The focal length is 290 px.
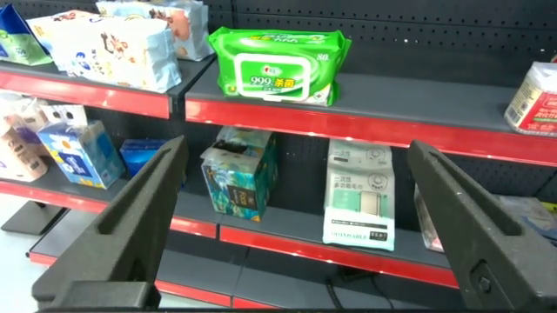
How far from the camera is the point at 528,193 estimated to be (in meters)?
0.797

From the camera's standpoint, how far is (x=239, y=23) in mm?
663

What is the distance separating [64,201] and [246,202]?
0.525m

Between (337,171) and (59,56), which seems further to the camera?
(337,171)

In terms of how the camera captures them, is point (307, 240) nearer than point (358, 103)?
No

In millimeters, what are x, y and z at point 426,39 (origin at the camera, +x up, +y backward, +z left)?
(254, -609, -313)

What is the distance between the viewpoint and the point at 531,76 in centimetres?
39.6

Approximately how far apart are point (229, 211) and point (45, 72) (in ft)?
1.548

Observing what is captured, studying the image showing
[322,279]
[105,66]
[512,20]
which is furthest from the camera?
[322,279]

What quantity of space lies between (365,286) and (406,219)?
32.8cm

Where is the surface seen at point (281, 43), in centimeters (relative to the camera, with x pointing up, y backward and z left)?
(16.3, -40.6, -0.4)

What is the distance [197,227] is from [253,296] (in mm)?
344

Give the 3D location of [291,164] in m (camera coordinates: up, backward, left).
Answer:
(-0.016, -0.893, -0.042)

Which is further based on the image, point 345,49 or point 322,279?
point 322,279

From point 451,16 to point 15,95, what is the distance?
3.467 feet

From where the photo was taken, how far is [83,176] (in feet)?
2.541

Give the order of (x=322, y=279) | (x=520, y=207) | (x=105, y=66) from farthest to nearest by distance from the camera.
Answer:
1. (x=322, y=279)
2. (x=520, y=207)
3. (x=105, y=66)

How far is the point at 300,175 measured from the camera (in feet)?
2.845

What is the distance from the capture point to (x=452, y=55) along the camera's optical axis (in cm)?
60.1

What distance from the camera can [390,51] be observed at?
616mm

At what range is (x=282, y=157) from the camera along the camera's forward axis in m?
0.899

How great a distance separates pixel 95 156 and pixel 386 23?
0.769 metres

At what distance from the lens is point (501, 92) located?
494 mm
